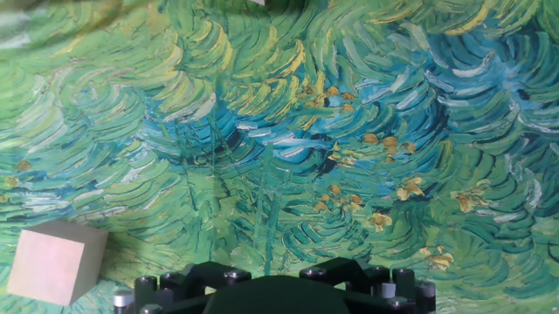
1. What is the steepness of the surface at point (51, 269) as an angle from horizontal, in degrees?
Approximately 4 deg.
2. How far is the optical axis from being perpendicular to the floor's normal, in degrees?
Approximately 89 deg.
